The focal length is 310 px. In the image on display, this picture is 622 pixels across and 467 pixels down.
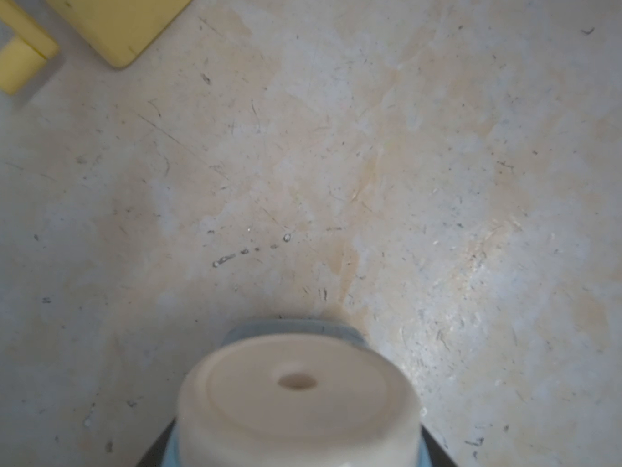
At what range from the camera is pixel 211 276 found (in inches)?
5.07

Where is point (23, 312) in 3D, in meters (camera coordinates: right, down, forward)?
(-0.127, 0.033, 0.123)

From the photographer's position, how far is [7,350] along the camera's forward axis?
0.398ft

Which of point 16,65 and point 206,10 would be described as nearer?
point 16,65

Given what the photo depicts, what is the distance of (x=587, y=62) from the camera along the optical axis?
145 millimetres

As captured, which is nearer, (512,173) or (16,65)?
(16,65)

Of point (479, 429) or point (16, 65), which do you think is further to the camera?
point (479, 429)

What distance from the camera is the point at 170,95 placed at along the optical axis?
0.434ft

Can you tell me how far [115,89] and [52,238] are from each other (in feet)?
0.223

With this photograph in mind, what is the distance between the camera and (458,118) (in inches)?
5.51

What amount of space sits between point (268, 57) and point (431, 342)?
0.135m

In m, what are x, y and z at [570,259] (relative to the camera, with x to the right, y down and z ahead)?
(0.109, 0.011, 0.140)

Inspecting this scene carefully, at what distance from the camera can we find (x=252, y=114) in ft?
0.440

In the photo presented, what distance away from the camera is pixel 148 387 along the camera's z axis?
0.124m

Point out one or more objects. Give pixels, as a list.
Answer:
- cream cap (298, 404)

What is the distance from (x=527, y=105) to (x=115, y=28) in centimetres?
16.8

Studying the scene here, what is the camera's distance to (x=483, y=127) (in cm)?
14.1

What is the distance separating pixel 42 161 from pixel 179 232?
69 millimetres
